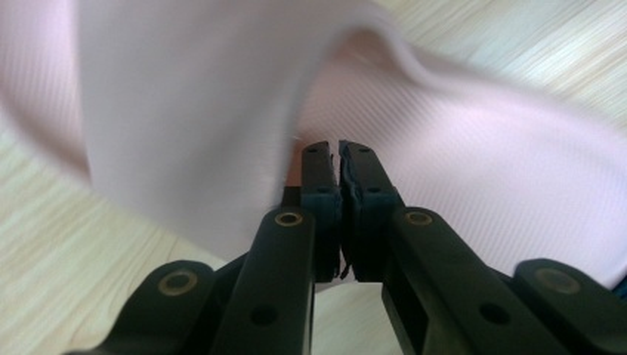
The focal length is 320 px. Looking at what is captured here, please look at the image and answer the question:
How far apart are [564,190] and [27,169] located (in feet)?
0.84

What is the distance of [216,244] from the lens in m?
0.16

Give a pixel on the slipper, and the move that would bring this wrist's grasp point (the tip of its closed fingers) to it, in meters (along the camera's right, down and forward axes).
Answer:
(479, 164), offset (0.066, -0.012, 0.033)

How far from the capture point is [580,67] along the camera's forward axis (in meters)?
0.13

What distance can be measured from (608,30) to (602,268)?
0.359 ft

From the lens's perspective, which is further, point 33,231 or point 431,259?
point 33,231

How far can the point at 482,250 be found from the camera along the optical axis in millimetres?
155

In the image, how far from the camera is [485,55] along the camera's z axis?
135 mm

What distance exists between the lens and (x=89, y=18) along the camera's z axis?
0.401 feet

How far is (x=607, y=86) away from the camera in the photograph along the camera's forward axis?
13.6cm

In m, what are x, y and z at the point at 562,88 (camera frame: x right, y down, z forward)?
(0.108, -0.038, 0.137)

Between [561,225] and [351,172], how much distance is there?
0.395 feet

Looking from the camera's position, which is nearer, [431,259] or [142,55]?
[431,259]

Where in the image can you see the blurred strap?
(184,111)

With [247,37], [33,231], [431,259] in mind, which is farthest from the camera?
[33,231]

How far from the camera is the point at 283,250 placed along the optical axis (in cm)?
6.8

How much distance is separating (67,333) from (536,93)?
265mm

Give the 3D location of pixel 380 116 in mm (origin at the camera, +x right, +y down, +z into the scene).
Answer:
(31, -27, 142)

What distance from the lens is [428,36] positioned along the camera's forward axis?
5.27 inches
